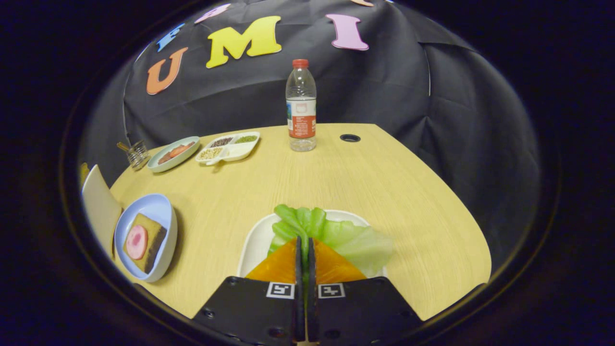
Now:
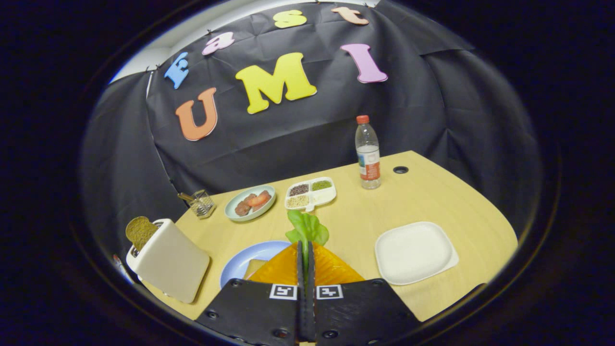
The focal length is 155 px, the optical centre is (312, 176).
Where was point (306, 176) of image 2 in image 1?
[240, 131]
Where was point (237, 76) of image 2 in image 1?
[209, 36]
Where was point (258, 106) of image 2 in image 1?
[217, 61]
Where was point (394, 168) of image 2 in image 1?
[342, 135]
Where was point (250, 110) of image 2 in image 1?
[208, 65]
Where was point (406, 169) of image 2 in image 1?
[357, 138]
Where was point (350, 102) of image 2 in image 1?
[315, 63]
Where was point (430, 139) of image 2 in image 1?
[404, 122]
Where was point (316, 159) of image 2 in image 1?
[260, 117]
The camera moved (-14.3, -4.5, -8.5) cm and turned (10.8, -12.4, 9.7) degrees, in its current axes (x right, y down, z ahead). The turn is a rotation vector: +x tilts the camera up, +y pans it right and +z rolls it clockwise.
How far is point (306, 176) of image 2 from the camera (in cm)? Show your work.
In image 1: (240, 131)
Lens distortion: too large to triangulate
Depth by eye ≈ 66.8 cm
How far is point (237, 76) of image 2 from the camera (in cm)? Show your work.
In image 1: (209, 36)
Lens distortion: too large to triangulate
Depth by eye ≈ 56.5 cm
